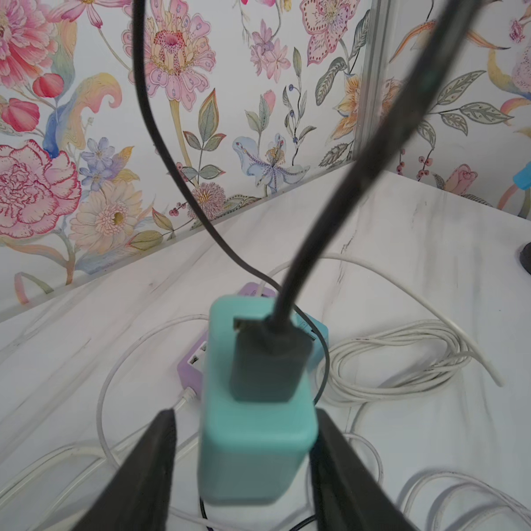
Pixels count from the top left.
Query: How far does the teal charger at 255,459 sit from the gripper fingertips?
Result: 1.9cm
